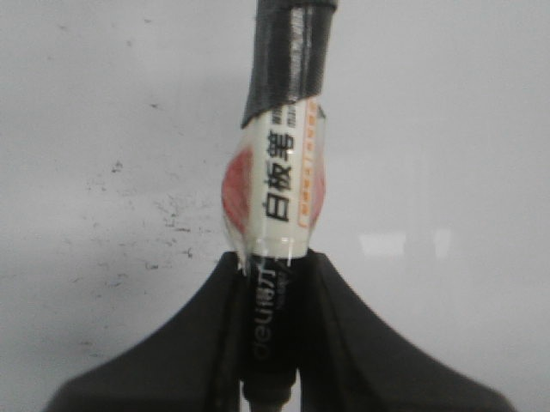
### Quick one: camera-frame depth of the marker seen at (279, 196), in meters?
About 0.097 meters

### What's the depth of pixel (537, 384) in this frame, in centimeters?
About 29.5 centimeters

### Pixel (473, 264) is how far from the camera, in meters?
About 0.261 meters

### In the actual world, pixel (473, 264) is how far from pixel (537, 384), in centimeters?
About 11.3 centimeters

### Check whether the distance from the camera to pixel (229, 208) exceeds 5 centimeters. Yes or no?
Yes

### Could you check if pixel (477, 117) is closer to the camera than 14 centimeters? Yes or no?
No

